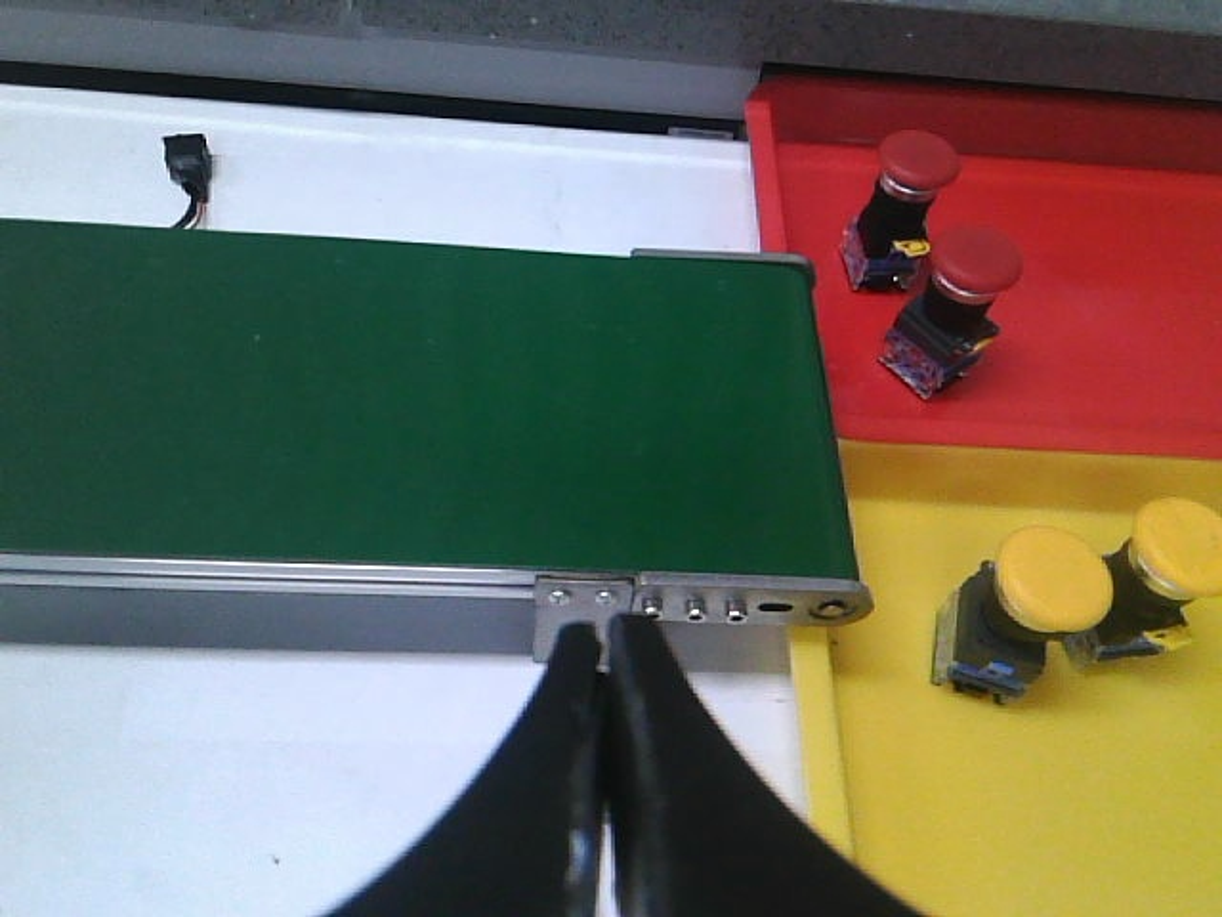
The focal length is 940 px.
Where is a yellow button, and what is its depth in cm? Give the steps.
Position in the image: (1054, 583)
Endpoints: (997, 578), (1110, 578)
Span in pixels = 1110 − 997 = 113 px
Actual span ≈ 3.7 cm
Distance = focal length × actual span / span in pixels = 940 × 3.7 / 113 = 30.8 cm
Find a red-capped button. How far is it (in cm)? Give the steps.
Position in the image: (919, 161)
Endpoints: (881, 160), (959, 160)
Span in pixels = 959 − 881 = 78 px
Actual span ≈ 3.6 cm
Distance = focal length × actual span / span in pixels = 940 × 3.6 / 78 = 43.4 cm
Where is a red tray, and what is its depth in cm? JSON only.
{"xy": [1100, 182], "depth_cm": 56.0}
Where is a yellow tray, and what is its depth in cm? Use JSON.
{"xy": [1066, 801], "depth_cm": 34.4}
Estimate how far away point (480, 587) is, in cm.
31.6
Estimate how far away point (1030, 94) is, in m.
0.53
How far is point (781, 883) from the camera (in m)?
0.06
